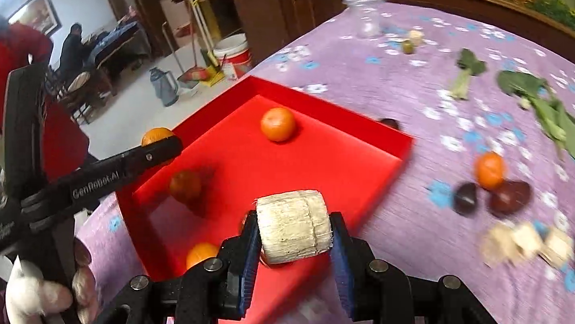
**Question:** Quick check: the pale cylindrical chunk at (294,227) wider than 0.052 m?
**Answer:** no

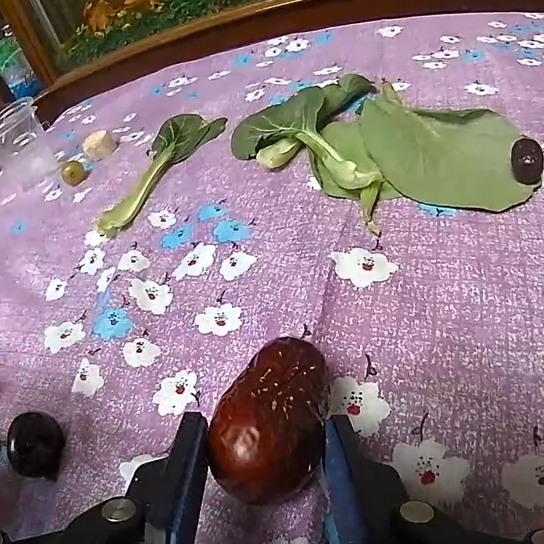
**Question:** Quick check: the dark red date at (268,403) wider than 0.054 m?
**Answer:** no

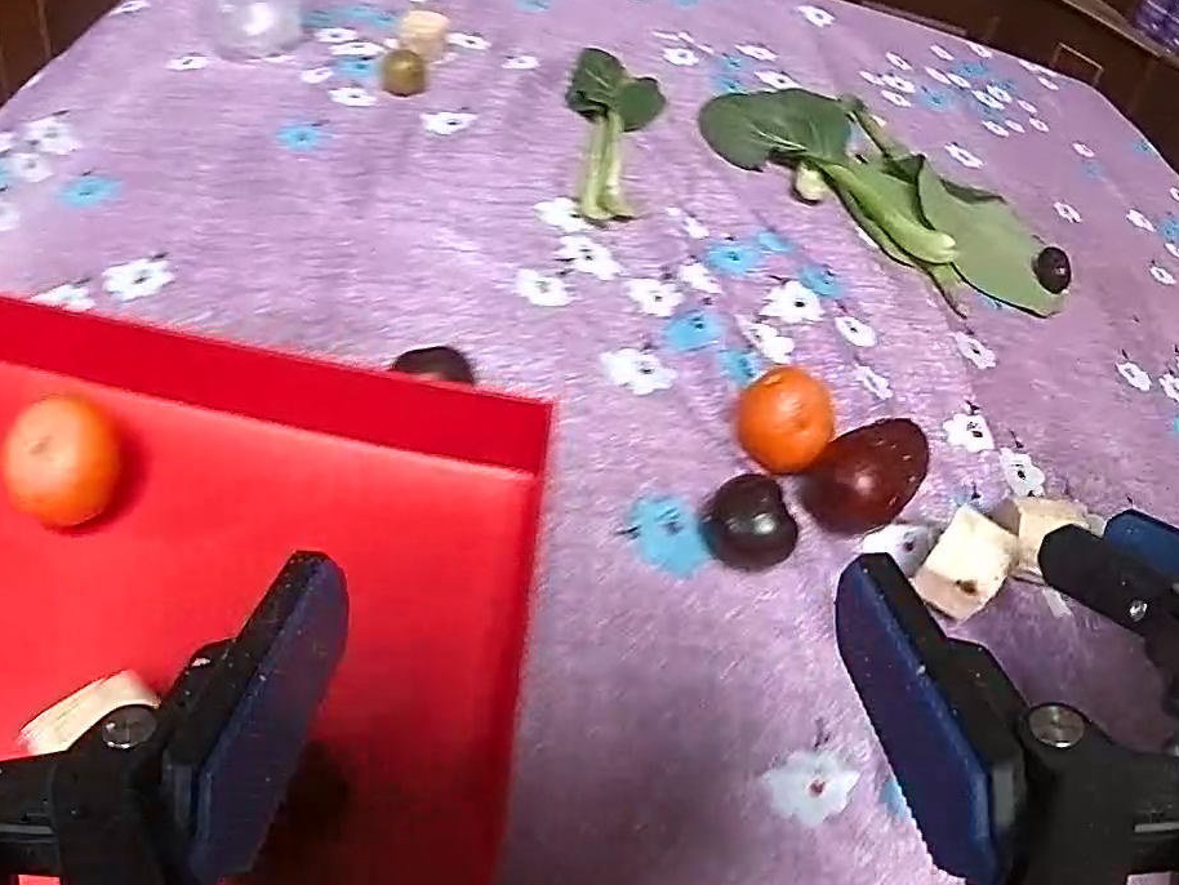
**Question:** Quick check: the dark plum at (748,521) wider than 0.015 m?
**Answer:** yes

